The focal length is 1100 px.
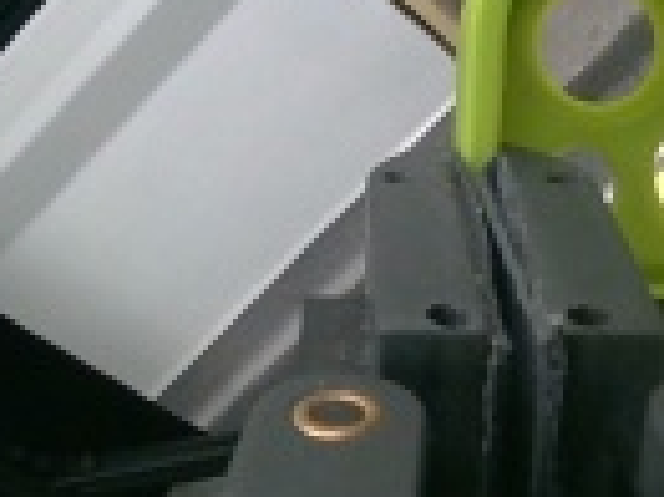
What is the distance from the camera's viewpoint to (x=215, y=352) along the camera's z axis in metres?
1.657

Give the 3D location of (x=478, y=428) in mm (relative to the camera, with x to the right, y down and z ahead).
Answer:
(11, 13, 80)

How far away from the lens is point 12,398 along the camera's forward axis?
4.432 ft

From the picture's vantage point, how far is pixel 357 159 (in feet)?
5.096

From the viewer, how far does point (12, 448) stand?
1362 mm

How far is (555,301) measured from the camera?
0.259ft

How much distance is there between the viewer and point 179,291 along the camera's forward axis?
63.12 inches

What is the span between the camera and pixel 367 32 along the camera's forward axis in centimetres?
143.7

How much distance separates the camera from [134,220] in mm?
1514

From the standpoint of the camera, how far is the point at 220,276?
1.606m
